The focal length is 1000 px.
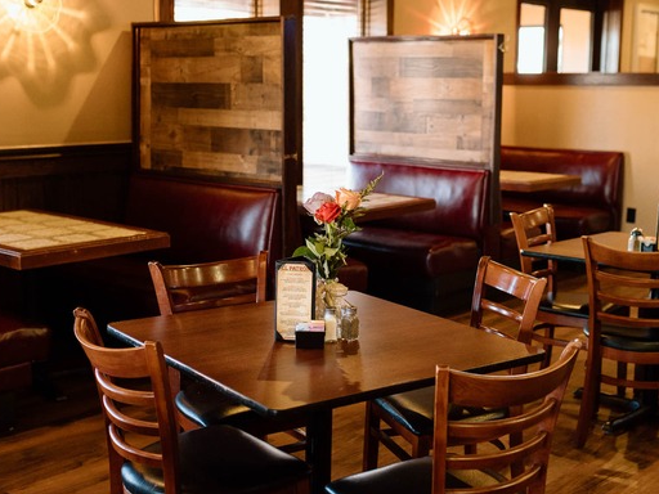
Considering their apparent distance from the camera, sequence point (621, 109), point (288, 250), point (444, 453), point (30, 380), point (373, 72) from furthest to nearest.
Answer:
1. point (621, 109)
2. point (373, 72)
3. point (288, 250)
4. point (30, 380)
5. point (444, 453)

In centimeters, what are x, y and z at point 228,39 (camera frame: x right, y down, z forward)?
(-51, -105, 508)

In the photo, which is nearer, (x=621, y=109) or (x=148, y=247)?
(x=148, y=247)

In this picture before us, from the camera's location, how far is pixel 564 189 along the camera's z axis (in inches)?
312

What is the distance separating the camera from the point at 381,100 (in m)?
6.63

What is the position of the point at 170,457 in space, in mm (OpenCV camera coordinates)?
(-367, 486, 2321)

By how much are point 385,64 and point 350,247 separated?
1.23m

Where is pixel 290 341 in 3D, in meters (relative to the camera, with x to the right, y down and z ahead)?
(-0.11, 0.26, 2.74)

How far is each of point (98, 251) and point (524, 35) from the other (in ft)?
20.7

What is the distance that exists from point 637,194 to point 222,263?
5.33 metres

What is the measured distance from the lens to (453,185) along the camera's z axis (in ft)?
20.4

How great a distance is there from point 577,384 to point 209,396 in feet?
7.42

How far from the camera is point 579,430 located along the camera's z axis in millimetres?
3934

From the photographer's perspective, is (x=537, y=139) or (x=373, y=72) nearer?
(x=373, y=72)

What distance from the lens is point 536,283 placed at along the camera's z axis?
300cm

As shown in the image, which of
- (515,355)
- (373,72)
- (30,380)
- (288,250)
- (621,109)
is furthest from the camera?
(621,109)

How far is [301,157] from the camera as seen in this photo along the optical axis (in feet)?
22.3

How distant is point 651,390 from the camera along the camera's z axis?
13.9ft

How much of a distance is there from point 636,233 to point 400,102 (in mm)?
2614

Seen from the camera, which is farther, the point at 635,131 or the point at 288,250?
the point at 635,131

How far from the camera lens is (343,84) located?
7.43 meters

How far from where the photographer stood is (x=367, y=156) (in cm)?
684

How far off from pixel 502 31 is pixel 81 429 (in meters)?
5.88
